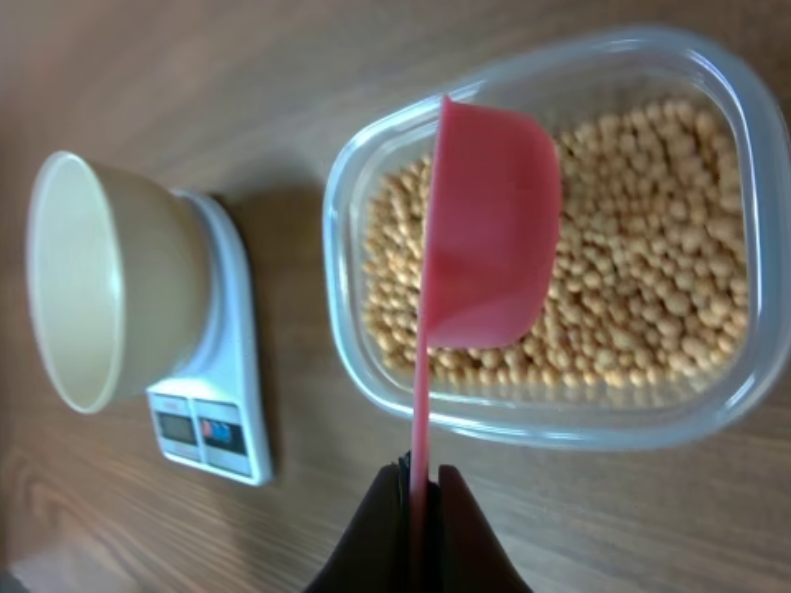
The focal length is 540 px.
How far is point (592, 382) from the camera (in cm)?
18.3
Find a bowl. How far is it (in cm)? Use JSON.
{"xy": [117, 244], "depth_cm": 28.9}
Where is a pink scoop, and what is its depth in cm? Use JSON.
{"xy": [495, 206], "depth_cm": 12.7}
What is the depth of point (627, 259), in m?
0.182
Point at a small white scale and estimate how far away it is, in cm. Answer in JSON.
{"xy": [205, 402], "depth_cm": 40.2}
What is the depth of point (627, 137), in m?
0.178
